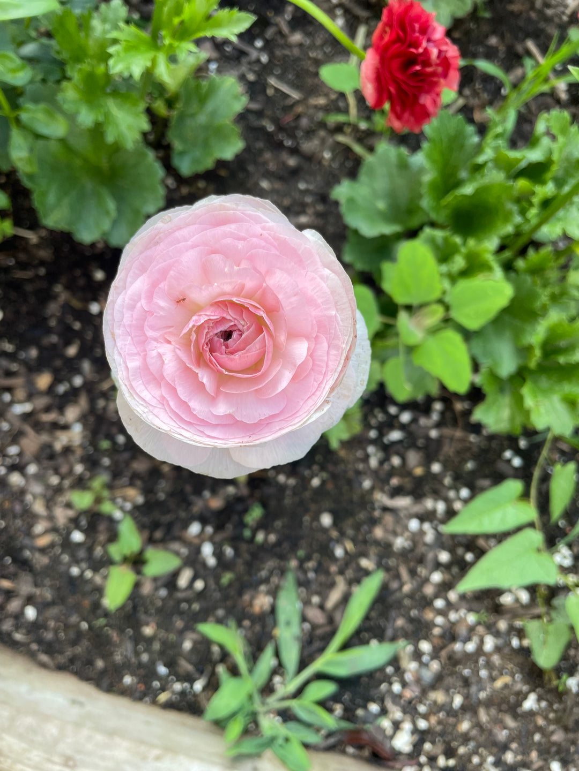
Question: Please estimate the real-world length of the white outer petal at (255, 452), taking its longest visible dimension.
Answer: 7.0 cm

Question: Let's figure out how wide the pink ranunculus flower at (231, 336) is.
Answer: 7.9 cm

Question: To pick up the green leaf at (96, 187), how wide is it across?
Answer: 5.9 cm

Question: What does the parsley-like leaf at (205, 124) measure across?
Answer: 4.7 cm

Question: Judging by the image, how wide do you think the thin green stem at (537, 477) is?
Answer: 0.3 cm

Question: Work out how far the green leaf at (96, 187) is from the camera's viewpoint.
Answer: 32.4 cm

